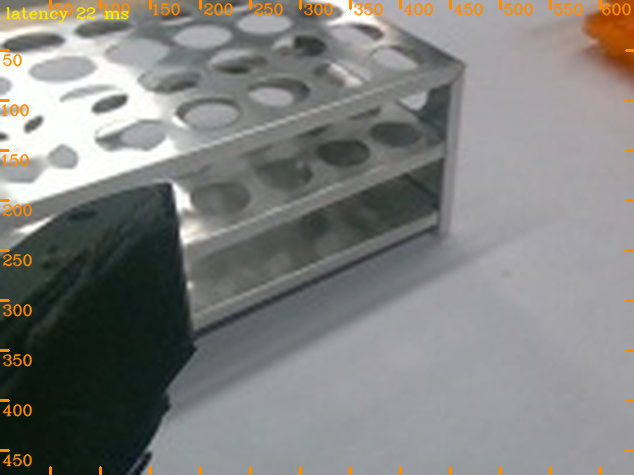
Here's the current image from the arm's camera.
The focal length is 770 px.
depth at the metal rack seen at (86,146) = 219 millimetres
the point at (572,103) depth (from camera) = 383 millimetres
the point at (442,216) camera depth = 293 millimetres
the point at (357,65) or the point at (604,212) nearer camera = The point at (357,65)
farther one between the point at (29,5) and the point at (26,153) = The point at (29,5)
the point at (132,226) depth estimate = 84 millimetres
